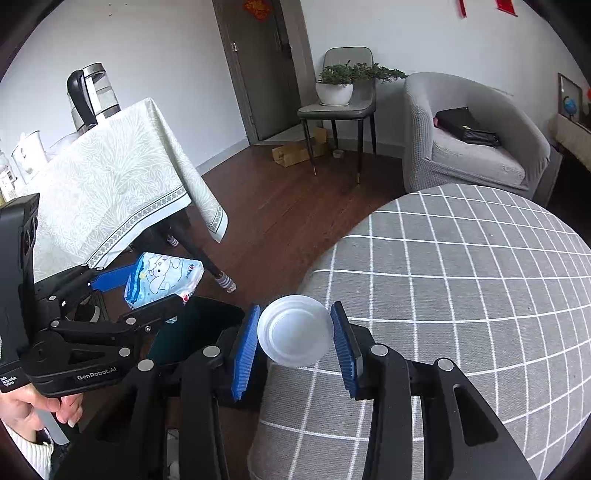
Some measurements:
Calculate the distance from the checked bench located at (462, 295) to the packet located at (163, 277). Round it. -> 10 inches or so.
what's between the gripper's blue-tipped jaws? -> a round white lid-like object
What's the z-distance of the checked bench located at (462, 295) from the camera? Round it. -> It's roughly 6 inches from the lens.
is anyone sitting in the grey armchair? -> no, nobody is sitting in it.
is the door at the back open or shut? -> shut
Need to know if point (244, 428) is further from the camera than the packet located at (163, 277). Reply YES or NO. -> YES.
